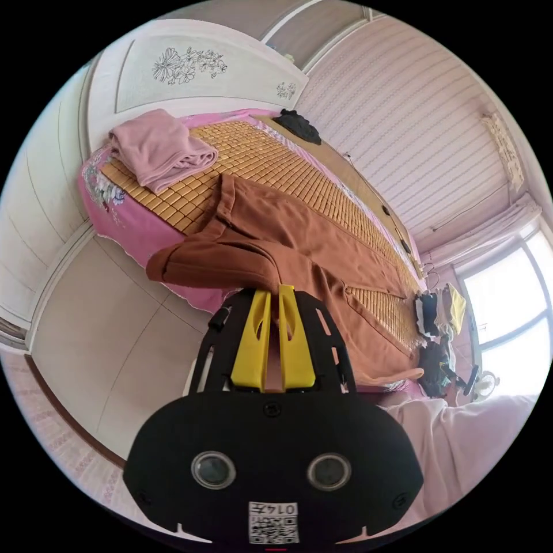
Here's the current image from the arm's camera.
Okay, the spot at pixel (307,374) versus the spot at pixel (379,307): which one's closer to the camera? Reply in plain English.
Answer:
The spot at pixel (307,374), I think.
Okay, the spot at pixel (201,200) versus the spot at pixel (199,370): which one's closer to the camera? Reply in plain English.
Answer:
The spot at pixel (199,370), I think.
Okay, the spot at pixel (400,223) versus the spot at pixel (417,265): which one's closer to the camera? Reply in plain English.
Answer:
The spot at pixel (417,265), I think.
